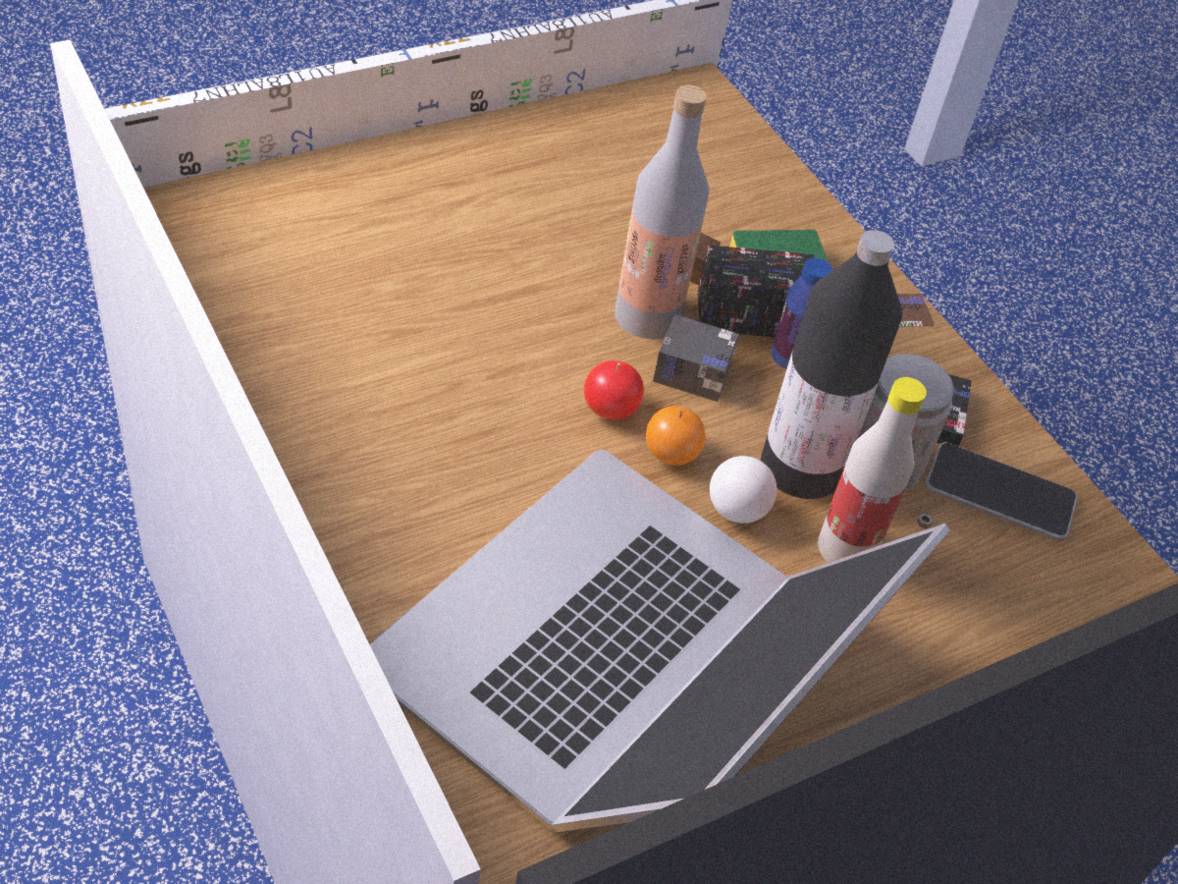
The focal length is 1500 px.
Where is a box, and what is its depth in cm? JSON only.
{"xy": [695, 358], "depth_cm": 159.5}
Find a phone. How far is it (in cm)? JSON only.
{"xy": [1001, 491], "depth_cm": 157.2}
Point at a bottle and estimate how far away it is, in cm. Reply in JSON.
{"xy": [874, 477], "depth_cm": 138.7}
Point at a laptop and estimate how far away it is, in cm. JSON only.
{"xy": [624, 647], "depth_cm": 138.4}
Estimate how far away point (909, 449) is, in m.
1.380
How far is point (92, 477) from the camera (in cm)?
234.7
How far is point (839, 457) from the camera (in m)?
1.505
